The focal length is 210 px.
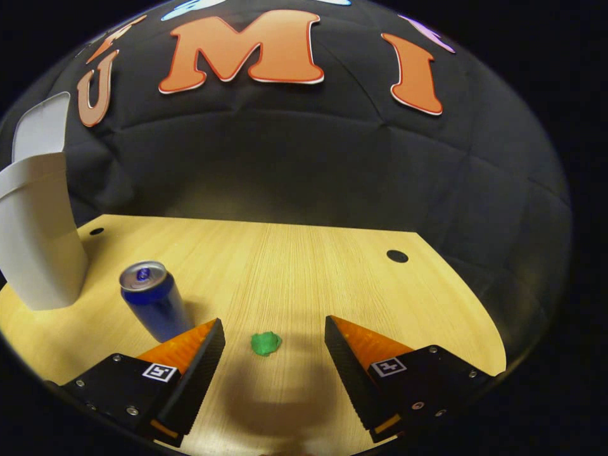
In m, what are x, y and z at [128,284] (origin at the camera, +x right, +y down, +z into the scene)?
(-0.149, 0.055, 0.118)

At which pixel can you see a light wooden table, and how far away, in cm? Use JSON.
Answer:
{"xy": [304, 278], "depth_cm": 31.9}

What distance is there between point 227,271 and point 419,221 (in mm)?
502

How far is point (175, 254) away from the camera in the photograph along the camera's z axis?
32.8 cm

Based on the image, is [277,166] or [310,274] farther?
[277,166]

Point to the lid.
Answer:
(41, 130)

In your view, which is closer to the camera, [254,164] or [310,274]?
[310,274]

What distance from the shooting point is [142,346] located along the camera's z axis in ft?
0.456

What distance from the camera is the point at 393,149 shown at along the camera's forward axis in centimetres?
37.9

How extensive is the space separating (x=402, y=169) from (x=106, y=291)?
0.646 m

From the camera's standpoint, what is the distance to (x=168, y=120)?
30.4 cm

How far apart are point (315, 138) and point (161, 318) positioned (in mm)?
408

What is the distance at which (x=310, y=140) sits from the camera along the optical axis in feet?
1.206

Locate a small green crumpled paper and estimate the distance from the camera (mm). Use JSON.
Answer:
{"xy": [266, 343], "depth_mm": 180}

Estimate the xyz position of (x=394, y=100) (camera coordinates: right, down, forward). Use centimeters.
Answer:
(20.5, -29.6, 30.9)

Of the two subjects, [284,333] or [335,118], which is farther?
[335,118]

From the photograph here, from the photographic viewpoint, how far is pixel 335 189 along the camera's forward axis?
0.438m

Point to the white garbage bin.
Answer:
[31, 240]

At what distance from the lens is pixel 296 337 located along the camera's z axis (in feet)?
0.691

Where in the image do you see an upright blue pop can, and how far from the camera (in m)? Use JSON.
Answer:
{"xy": [153, 307], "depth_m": 0.125}

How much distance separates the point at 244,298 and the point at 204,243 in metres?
0.188

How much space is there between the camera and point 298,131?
354 millimetres
